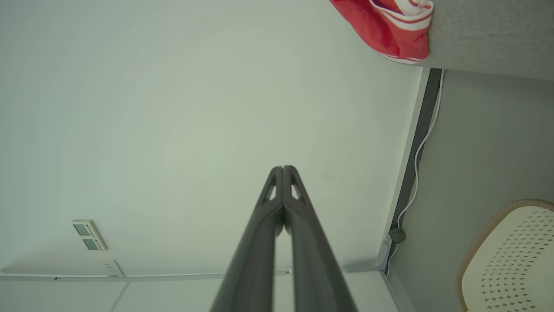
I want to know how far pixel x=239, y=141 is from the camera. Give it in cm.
It's roughly 66.5 cm from the lens.
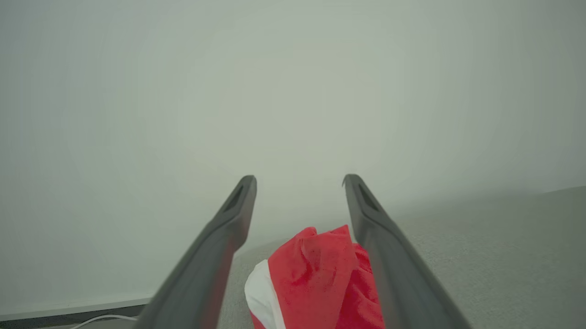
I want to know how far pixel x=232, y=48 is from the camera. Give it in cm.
It's roughly 36.2 cm from the lens.
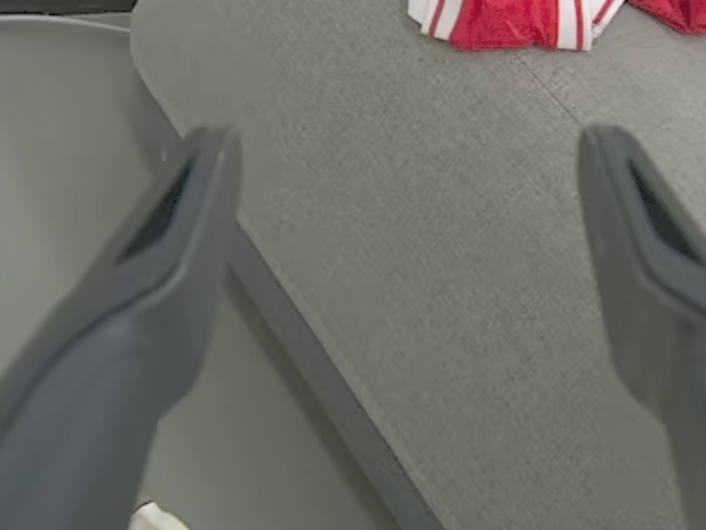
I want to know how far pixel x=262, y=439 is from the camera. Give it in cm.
It's roughly 59.3 cm from the lens.
